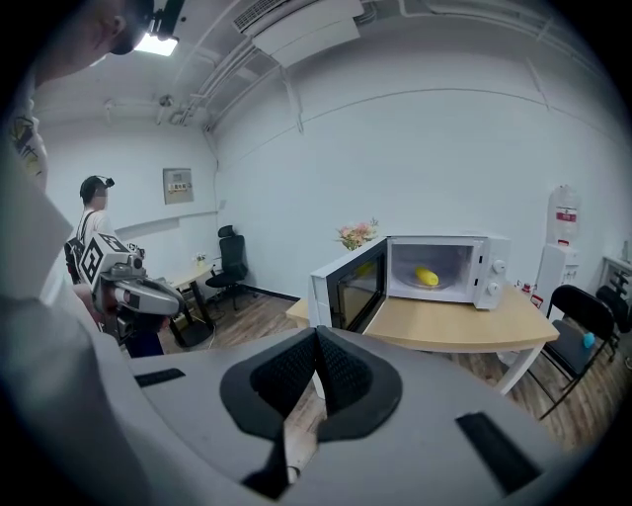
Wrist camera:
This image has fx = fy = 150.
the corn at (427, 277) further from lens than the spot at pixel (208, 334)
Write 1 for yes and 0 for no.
0
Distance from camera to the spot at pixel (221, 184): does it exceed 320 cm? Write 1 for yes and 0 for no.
0
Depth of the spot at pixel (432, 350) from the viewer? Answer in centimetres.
31.2 cm.
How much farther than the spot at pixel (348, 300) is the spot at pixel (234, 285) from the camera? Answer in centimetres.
207.0 cm.
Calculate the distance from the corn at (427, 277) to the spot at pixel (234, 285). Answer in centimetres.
269.7 cm.
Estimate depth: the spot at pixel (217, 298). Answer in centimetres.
211.5 cm.
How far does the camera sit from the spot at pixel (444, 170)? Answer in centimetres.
84.2 cm.
